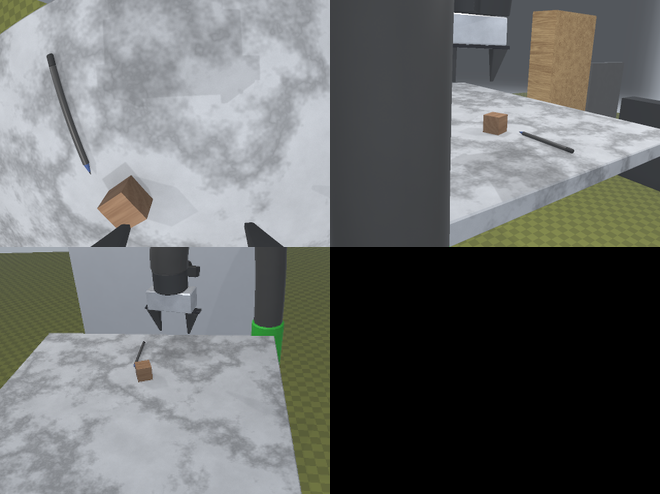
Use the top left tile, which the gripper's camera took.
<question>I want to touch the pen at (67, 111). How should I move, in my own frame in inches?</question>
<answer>Left by 4.9 in, then up by 1.6 in, then forward by 4.1 in</answer>
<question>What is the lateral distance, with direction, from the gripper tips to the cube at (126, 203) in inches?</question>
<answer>Left by 2.3 in</answer>
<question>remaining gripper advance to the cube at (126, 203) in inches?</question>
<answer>2.8 in</answer>
